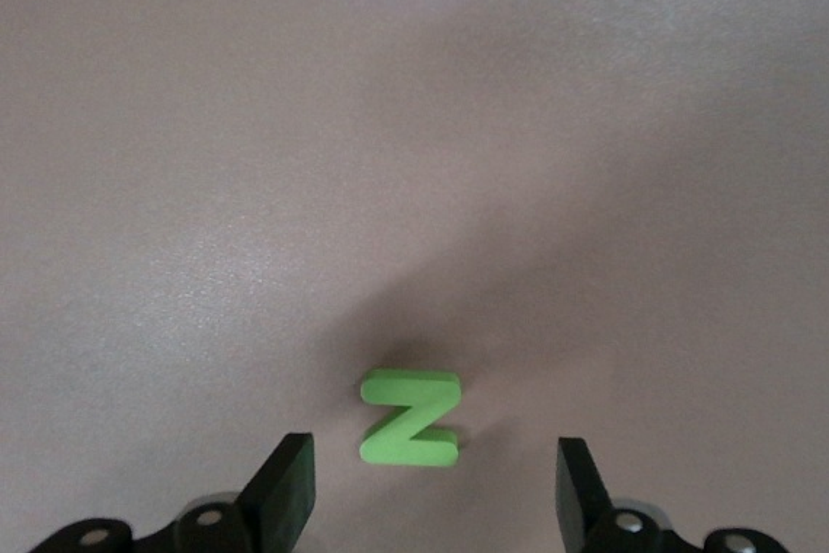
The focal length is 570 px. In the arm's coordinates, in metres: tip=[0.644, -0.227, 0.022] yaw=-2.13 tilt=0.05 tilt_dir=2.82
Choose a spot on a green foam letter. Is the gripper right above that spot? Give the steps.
Green foam letter: at (402, 438)
Where the gripper would land: (437, 445)
Error right in the picture ≈ -0.011 m
Error up in the picture ≈ 0.003 m
Picture right, in the arm's axes = (cos(yaw), sin(yaw)) = (cos(-2.13), sin(-2.13)) = (-0.531, -0.848)
Picture up, in the arm's axes = (-sin(yaw), cos(yaw)) = (0.848, -0.531)
Move = error right × picture right + error up × picture up = -0.011 × (-0.531, -0.848) + 0.003 × (0.848, -0.531) = (0.008, 0.008) m
New position = tip + move = (0.644, -0.227) + (0.008, 0.008) = (0.652, -0.219) m
Length of the move = √(0.008² + 0.008²) = 0.011 m
Lined up (within 0.02 m)? 0.011 < 0.02, so yes
